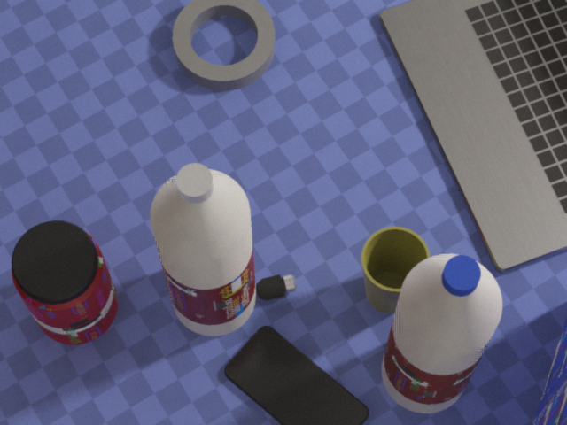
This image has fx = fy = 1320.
Q1. How far does the jar at (65, 282) sit from the surface at (493, 129)? Round it.
A1. approximately 0.5 m

Q2. Find the depth of the surface at (94, 202). Round it.
A2. approximately 1.4 m

Q3. Given the bottle at (205, 249) and the phone at (291, 383), return the one farther from the camera.
A3. the phone

Q4. Tell me the distance from the camera to the jar at (65, 282). Round it.
A4. approximately 1.2 m

Q5. From the camera, how far is the surface at (172, 307)? Round it.
A5. approximately 1.4 m

Q6. How far away does the surface at (400, 4) sit from the point where this was shot? Round it.
A6. approximately 1.5 m

